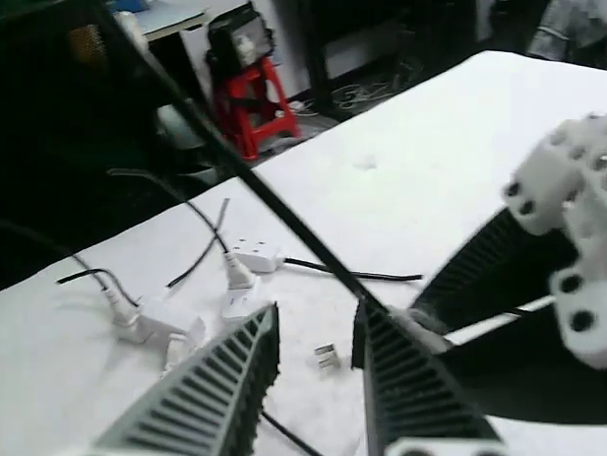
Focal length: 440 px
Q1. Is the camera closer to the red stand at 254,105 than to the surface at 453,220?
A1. no

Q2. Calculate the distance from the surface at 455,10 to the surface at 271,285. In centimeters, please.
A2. About 251.6 cm.

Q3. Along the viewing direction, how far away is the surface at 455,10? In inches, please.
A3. Roughly 95.7 in.

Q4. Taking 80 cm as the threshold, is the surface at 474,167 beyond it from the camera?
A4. no

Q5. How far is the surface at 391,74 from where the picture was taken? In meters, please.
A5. 2.800 m from the camera.

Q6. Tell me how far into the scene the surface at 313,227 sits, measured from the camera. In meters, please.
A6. Close to 0.471 m.

